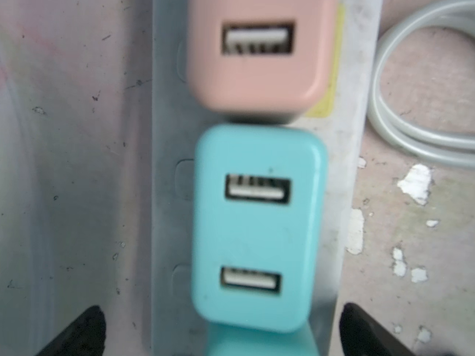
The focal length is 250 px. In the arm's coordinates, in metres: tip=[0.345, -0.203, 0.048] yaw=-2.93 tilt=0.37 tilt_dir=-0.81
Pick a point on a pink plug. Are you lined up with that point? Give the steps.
Pink plug: pixel (262, 28)
Spot straight below the gripper: (232, 261)
Offset right in the picture: about 0.014 m
Offset up in the picture: about 0.081 m
Picture right, in the arm's axes = (cos(yaw), sin(yaw)) = (cos(-2.93), sin(-2.93)) = (-0.978, -0.210)
Picture up, in the arm's axes = (-sin(yaw), cos(yaw)) = (0.210, -0.978)
Move = offset right * picture right + offset up * picture up = 0.014 * (-0.978, -0.210) + 0.081 * (0.210, -0.978) = (0.003, -0.082) m
New position = tip + move = (0.345, -0.203) + (0.003, -0.082) = (0.348, -0.285) m
Length of the move = sqrt(0.003^2 + (-0.082)^2) = 0.082 m
Lined up (within 0.02 m)? 0.082 >= 0.02, so no
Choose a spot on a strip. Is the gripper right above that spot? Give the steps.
Strip: pixel (167, 123)
Spot straight below the gripper: (232, 261)
Offset right in the picture: about -0.021 m
Offset up in the picture: about 0.067 m
Picture right, in the arm's axes = (cos(yaw), sin(yaw)) = (cos(-2.93), sin(-2.93)) = (-0.978, -0.210)
Picture up, in the arm's axes = (-sin(yaw), cos(yaw)) = (0.210, -0.978)
Move = offset right * picture right + offset up * picture up = -0.021 * (-0.978, -0.210) + 0.067 * (0.210, -0.978) = (0.035, -0.061) m
New position = tip + move = (0.345, -0.203) + (0.035, -0.061) = (0.380, -0.264) m
Length of the move = sqrt(0.035^2 + (-0.061)^2) = 0.070 m
Lined up (within 0.02 m)? 0.070 >= 0.02, so no
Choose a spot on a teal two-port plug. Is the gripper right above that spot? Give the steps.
Teal two-port plug: pixel (257, 225)
Spot straight below the gripper: (232, 261)
Offset right in the picture: about 0.014 m
Offset up in the picture: about 0.047 m
Picture right, in the arm's axes = (cos(yaw), sin(yaw)) = (cos(-2.93), sin(-2.93)) = (-0.978, -0.210)
Picture up, in the arm's axes = (-sin(yaw), cos(yaw)) = (0.210, -0.978)
Move = offset right * picture right + offset up * picture up = 0.014 * (-0.978, -0.210) + 0.047 * (0.210, -0.978) = (-0.004, -0.049) m
New position = tip + move = (0.345, -0.203) + (-0.004, -0.049) = (0.341, -0.252) m
Length of the move = sqrt((-0.004)^2 + (-0.049)^2) = 0.049 m
Lined up (within 0.02 m)? 0.049 >= 0.02, so no
